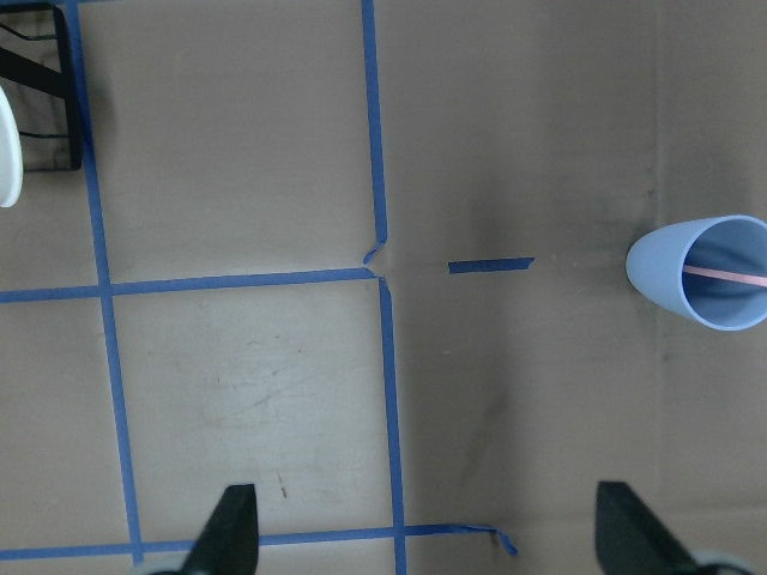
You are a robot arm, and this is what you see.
Are the gripper fingertips closer than 0.5 m to the cup @ <701, 282>? Write 1 for yes and 0 for no. Answer: 1
